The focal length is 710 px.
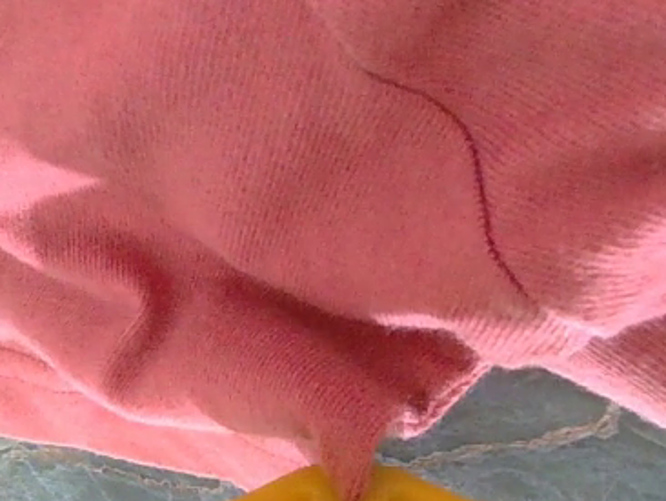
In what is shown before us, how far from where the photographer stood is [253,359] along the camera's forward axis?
0.325 ft

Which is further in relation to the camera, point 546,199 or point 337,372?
point 337,372

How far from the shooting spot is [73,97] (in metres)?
0.091

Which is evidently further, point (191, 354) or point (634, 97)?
point (191, 354)

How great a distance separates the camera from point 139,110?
0.088 meters

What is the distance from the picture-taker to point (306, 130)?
0.082m

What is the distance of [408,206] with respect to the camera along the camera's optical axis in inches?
3.19

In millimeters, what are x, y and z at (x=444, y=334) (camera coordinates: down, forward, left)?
(11, 92, -15)

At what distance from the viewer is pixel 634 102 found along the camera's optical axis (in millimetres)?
65

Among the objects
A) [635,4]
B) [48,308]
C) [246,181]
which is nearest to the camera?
[635,4]

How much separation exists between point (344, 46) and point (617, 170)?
3.2 cm

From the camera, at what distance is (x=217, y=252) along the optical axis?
3.85 inches

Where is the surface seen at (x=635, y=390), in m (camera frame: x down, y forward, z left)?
(0.017, 0.083, -0.036)

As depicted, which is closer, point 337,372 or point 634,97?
point 634,97

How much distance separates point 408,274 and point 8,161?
0.191 feet

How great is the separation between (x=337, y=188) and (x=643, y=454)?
0.192 feet

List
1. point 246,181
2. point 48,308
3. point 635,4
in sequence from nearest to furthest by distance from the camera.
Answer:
1. point 635,4
2. point 246,181
3. point 48,308

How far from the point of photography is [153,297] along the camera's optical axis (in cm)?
10.7

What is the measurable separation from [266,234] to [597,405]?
5.2 centimetres

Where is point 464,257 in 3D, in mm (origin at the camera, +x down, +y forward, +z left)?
(1, 78, -15)

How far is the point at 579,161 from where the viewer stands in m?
0.070

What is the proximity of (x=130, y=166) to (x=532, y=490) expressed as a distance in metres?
0.077

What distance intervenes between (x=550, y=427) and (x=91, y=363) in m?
0.072
